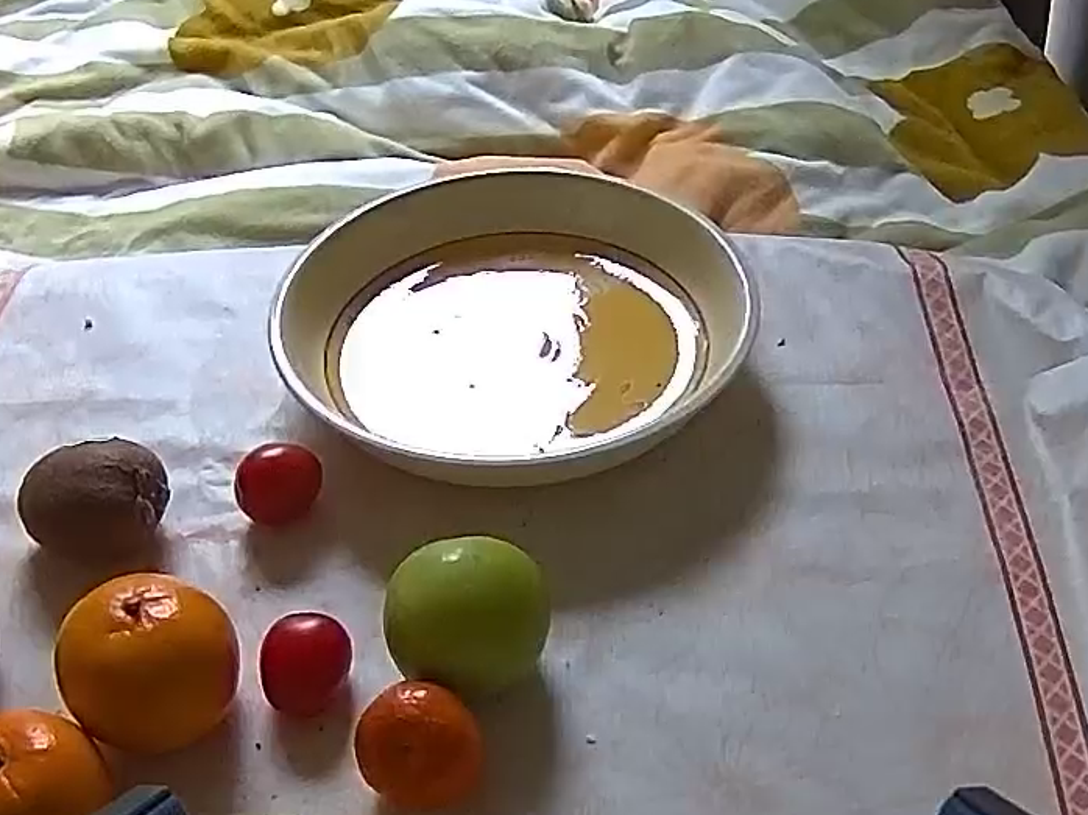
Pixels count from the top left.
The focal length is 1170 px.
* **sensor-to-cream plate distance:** 19 inches
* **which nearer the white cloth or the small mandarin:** the small mandarin
